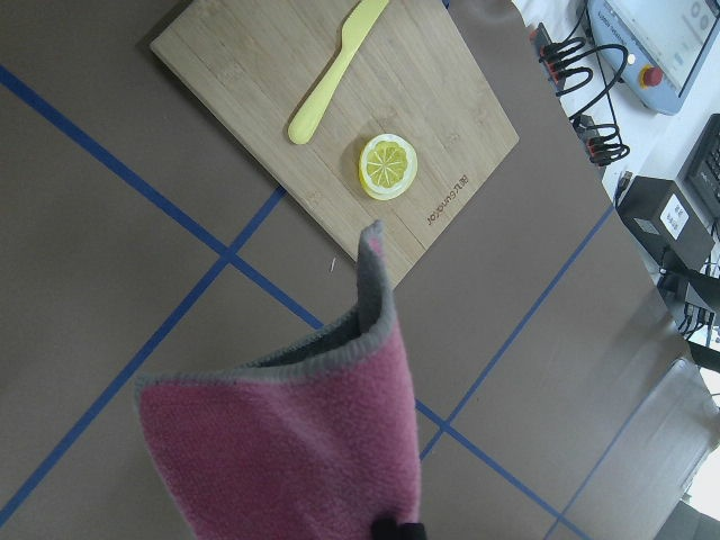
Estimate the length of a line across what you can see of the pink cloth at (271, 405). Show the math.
Physical size ≈ 9.4 cm
Edges: (143, 431), (411, 378)
Apparent size = sqrt((411 - 143)^2 + (431 - 378)^2) = 273 px
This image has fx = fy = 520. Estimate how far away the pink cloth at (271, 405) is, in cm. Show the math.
Depth = focal length * physical size / apparent size = 520 * 9.4 / 273 = 17.9 cm
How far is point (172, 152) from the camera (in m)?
0.438
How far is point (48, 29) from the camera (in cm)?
37.4
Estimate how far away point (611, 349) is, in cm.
86.0
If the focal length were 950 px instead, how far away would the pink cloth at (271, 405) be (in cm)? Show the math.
Depth = focal length * physical size / apparent size = 950 * 9.4 / 273 = 32.7 cm
